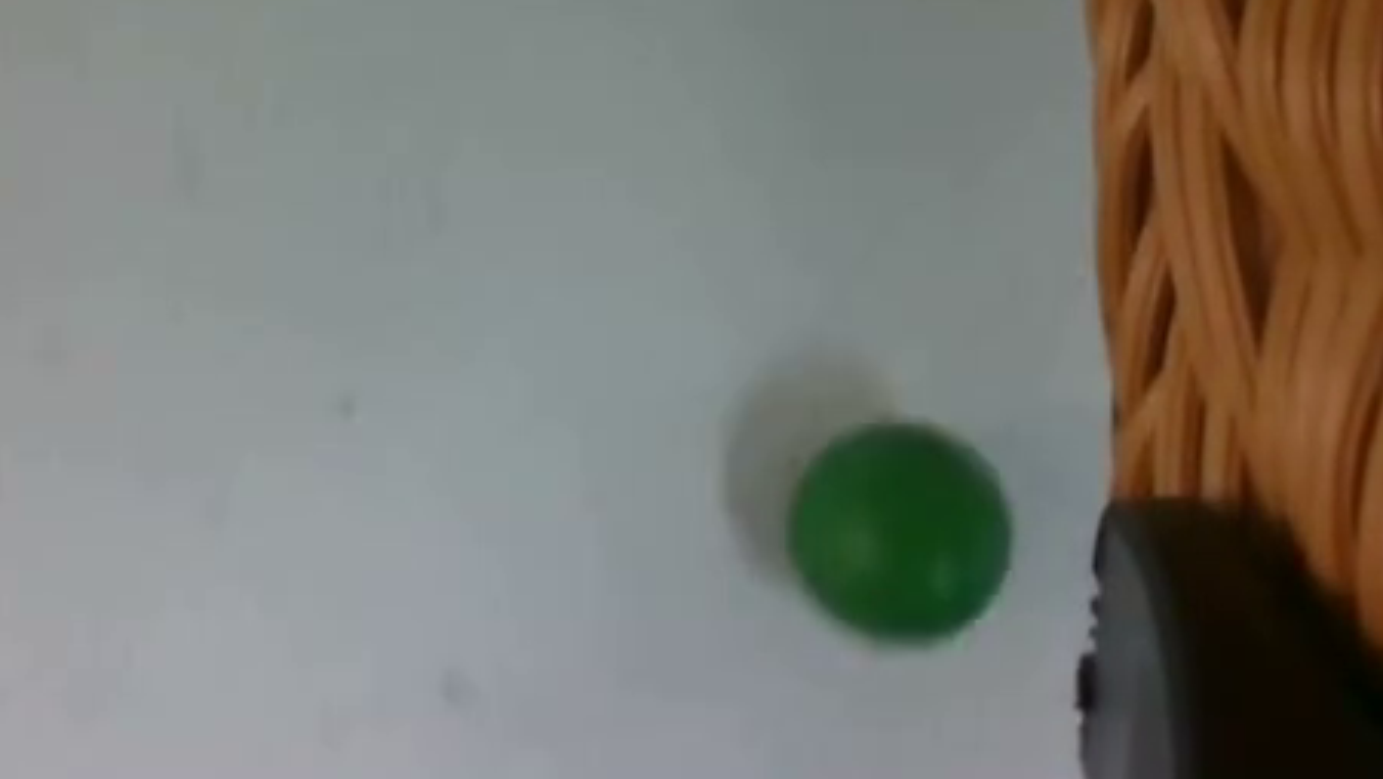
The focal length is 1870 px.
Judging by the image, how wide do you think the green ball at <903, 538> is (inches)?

1.7 inches

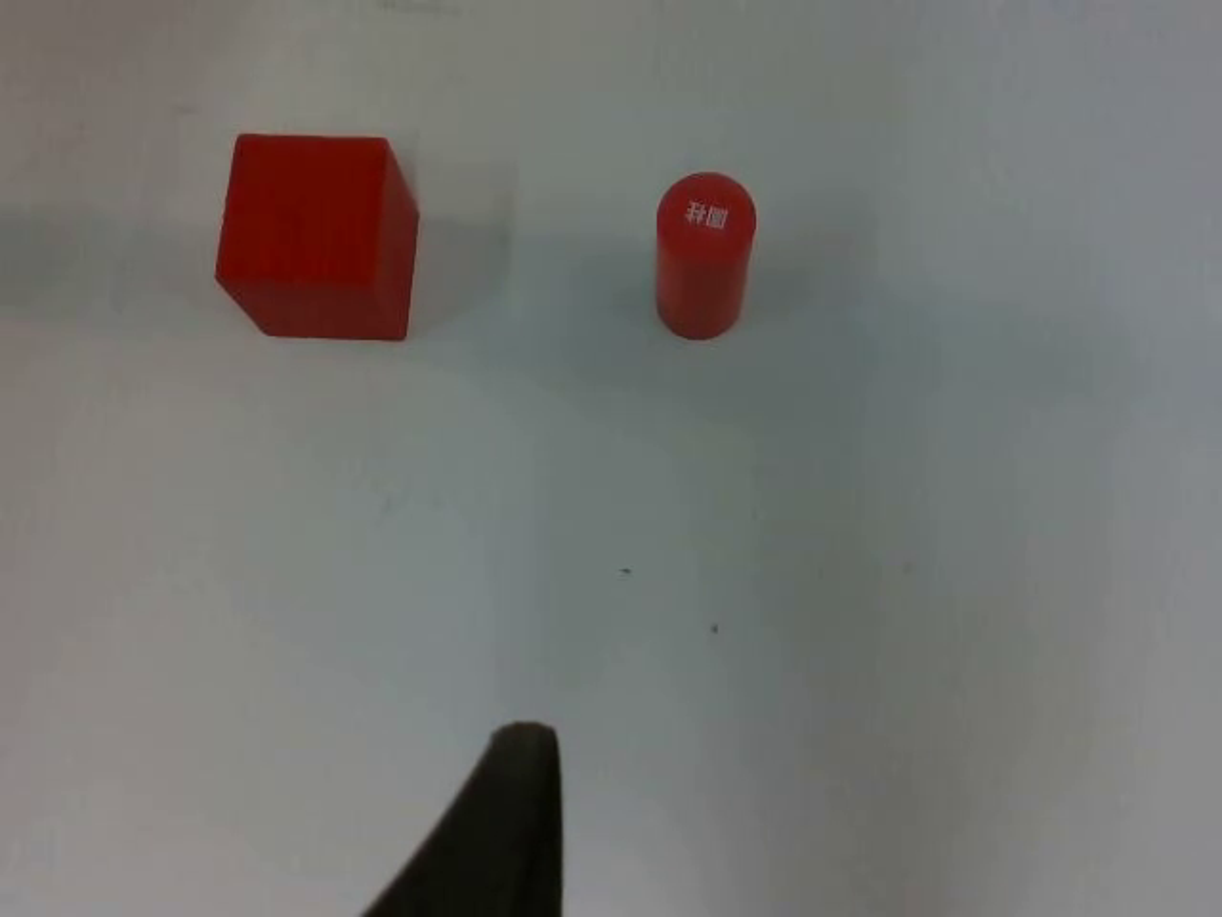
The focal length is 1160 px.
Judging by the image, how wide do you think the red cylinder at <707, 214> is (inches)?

1.1 inches

